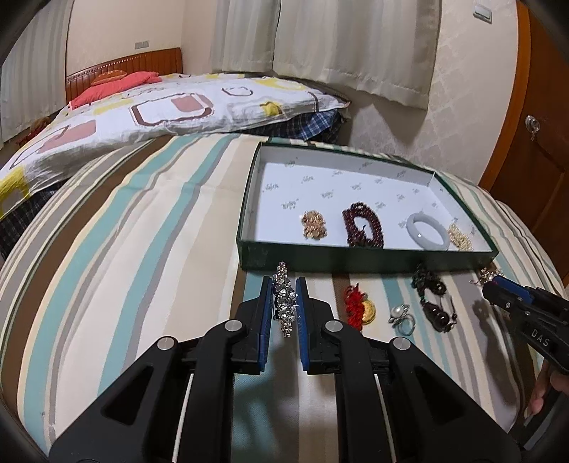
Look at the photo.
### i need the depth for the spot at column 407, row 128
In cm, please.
78.7 cm

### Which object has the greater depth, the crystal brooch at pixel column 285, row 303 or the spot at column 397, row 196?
the spot at column 397, row 196

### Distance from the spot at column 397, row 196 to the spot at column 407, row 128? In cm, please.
72.4 cm

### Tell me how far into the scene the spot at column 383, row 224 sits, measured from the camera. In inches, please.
9.9 in

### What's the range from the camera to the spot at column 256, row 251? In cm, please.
16.8 cm

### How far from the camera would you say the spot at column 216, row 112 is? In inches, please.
23.2 in

